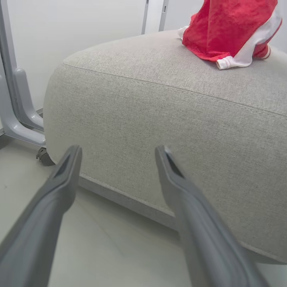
the point at (x=265, y=16) z-depth: 10.8 inches
depth reading for the point at (x=100, y=127): 12.7 inches
lens-to-point at (x=77, y=15) distance: 28.0 inches
shallower of the point at (x=153, y=264) and the point at (x=250, y=242): the point at (x=250, y=242)
